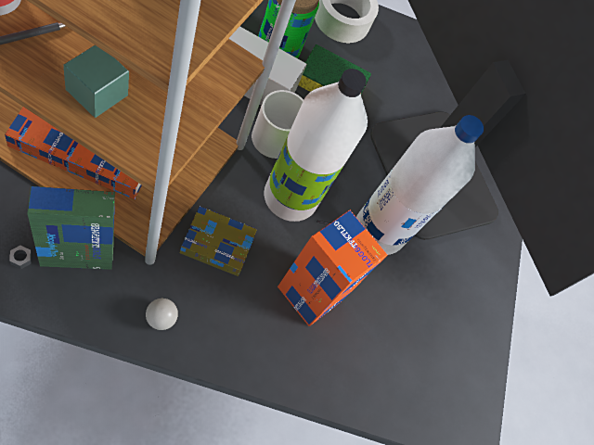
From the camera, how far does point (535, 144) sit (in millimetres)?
916

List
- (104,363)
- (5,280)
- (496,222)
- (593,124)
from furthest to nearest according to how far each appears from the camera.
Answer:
(104,363) > (496,222) > (5,280) > (593,124)

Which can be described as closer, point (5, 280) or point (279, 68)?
point (5, 280)

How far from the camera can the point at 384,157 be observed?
1.147m

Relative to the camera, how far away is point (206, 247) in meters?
0.987

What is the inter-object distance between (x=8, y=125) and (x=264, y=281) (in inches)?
17.17

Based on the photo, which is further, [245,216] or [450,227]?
[450,227]

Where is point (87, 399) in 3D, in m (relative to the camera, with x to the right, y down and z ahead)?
(-0.442, 0.373, 1.459)

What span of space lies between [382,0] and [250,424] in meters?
1.347

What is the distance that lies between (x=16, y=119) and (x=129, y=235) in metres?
0.229

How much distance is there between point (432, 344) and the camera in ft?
3.411

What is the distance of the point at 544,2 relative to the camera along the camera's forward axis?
850 mm

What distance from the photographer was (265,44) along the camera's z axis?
1102 mm

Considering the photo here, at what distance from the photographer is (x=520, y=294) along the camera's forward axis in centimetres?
182.9

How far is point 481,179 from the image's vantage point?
3.862 feet

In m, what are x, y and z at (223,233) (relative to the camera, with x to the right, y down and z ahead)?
(-0.107, 0.015, 1.002)

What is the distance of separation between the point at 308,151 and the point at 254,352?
0.964 feet
